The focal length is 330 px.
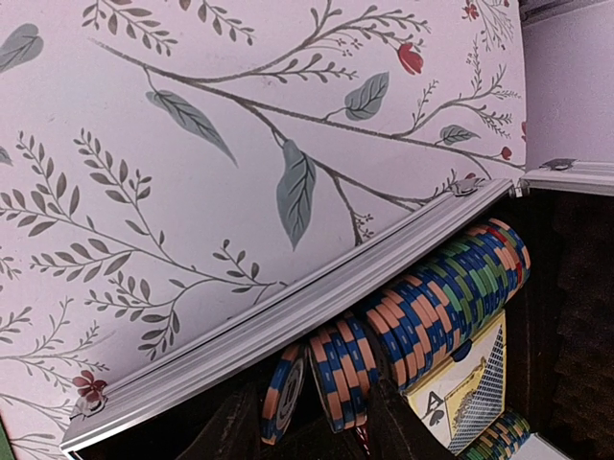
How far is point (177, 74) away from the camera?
0.102 metres

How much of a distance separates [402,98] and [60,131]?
0.141m

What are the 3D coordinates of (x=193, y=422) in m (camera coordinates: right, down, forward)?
(-0.046, 0.078, 0.111)

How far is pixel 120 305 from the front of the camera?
0.337 ft

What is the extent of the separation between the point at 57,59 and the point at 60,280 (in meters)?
0.081

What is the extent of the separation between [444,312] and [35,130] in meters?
0.158

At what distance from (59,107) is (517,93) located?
0.805ft

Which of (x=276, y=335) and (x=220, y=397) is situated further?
(x=220, y=397)

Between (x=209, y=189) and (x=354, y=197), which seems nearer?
(x=209, y=189)

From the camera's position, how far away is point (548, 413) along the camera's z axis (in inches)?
6.42

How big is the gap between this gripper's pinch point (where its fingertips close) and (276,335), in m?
0.023

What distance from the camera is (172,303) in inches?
4.34

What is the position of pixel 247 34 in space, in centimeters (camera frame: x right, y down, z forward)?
(-2.4, -7.5, 11.0)

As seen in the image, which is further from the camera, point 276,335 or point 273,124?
point 273,124

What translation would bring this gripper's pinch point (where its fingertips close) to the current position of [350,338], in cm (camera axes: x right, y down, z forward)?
(1.2, -1.7, 0.7)

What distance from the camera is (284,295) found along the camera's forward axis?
120 mm

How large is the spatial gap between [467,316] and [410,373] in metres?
0.029

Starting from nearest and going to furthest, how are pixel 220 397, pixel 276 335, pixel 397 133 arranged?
pixel 276 335
pixel 220 397
pixel 397 133

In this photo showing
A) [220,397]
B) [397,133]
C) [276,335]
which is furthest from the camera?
[397,133]

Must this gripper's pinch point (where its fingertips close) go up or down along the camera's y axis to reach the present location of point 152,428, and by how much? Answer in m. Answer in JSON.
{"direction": "down", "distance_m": 0.027}

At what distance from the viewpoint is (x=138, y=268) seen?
105 mm

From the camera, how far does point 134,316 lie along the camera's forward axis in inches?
4.14

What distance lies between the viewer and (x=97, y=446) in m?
0.073

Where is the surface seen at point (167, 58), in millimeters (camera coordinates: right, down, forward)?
(-51, -61, 100)

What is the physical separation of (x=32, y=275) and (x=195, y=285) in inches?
2.53

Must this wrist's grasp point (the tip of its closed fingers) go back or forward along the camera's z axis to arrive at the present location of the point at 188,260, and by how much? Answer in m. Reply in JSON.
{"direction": "forward", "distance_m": 0.018}

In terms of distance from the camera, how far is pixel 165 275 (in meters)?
0.108
